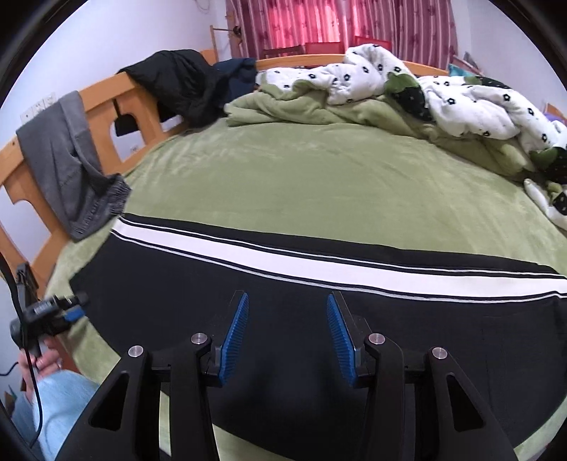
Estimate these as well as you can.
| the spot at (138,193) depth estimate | 498 mm |
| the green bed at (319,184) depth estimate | 402 mm |
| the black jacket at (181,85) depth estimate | 624 mm |
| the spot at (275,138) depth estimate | 601 mm |
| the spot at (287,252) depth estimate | 270 mm |
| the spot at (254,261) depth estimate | 268 mm |
